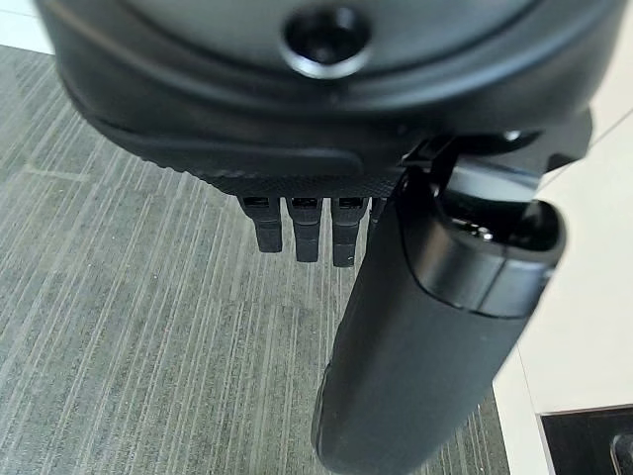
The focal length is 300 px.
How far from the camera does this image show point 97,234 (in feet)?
1.995

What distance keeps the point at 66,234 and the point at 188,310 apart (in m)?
0.289

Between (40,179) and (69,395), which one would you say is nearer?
(69,395)

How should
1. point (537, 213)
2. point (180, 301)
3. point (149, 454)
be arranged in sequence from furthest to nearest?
point (180, 301) > point (149, 454) > point (537, 213)

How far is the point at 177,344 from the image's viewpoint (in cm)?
56.0

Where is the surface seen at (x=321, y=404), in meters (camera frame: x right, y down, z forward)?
(-0.004, 0.051, 0.099)

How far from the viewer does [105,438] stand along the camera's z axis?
1.544 feet

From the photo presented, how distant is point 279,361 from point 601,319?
1.809 ft

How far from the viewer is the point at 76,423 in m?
0.468

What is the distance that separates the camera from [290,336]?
2.046 feet

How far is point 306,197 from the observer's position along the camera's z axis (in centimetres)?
11.3

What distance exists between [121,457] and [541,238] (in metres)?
0.643

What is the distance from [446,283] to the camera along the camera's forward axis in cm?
6.1

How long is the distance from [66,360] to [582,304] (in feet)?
2.850

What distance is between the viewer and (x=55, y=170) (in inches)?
25.37

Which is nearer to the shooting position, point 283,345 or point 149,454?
point 149,454

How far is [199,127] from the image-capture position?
50 millimetres

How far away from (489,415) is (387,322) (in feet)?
2.302

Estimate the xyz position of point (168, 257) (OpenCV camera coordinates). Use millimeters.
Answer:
(-346, 15, 627)

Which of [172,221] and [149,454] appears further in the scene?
[172,221]

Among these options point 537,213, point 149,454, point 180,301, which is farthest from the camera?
point 180,301

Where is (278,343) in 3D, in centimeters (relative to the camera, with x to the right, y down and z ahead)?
(-11.1, 19.1, 61.0)

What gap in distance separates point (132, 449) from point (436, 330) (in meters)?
0.613
